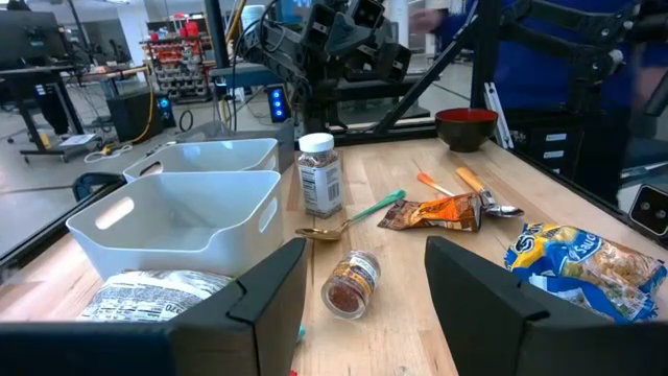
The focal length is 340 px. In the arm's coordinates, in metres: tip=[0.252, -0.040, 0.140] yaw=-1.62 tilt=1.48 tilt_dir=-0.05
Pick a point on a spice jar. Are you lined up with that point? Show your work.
Spice jar: pixel (351, 283)
Going straight down, the gripper lands: below the picture
Error right in the picture ≈ -0.009 m
Error up in the picture ≈ 0.132 m
Picture right, in the arm's axes = (cos(yaw), sin(yaw)) = (cos(-1.62), sin(-1.62)) = (-0.049, -0.999)
Picture up, in the arm's axes = (-sin(yaw), cos(yaw)) = (0.999, -0.049)
Move = error right · picture right + error up · picture up = -0.009 · (-0.049, -0.999) + 0.132 · (0.999, -0.049) = (0.132, 0.003) m
Target = tip + move = (0.252, -0.040) + (0.132, 0.003) = (0.384, -0.037) m
Length of the move = √(0.132² + 0.003²) = 0.132 m
Lined up (within 0.02 m)? 0.132 ≥ 0.02, so no
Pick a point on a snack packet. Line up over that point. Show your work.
Snack packet: pixel (451, 212)
Going straight down, the gripper lands: below the picture
Error right in the picture ≈ 0.112 m
Error up in the picture ≈ 0.256 m
Picture right, in the arm's axes = (cos(yaw), sin(yaw)) = (cos(-1.62), sin(-1.62)) = (-0.049, -0.999)
Picture up, in the arm's axes = (-sin(yaw), cos(yaw)) = (0.999, -0.049)
Move = error right · picture right + error up · picture up = 0.112 · (-0.049, -0.999) + 0.256 · (0.999, -0.049) = (0.250, -0.124) m
Target = tip + move = (0.252, -0.040) + (0.250, -0.124) = (0.502, -0.164) m
Length of the move = √(0.250² + (-0.124)²) = 0.279 m
Lined up already (within 0.02 m)? 0.279 ≥ 0.02, so no
